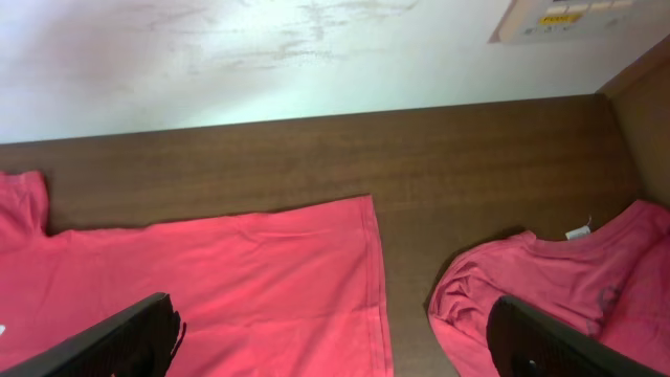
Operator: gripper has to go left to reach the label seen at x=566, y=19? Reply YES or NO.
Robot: NO.
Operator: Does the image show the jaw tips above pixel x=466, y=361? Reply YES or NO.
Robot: YES.
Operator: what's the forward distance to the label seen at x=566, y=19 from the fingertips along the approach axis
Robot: 299 millimetres.
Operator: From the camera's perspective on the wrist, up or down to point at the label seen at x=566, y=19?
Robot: Up.
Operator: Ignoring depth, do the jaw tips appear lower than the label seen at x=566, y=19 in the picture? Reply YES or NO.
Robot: YES.
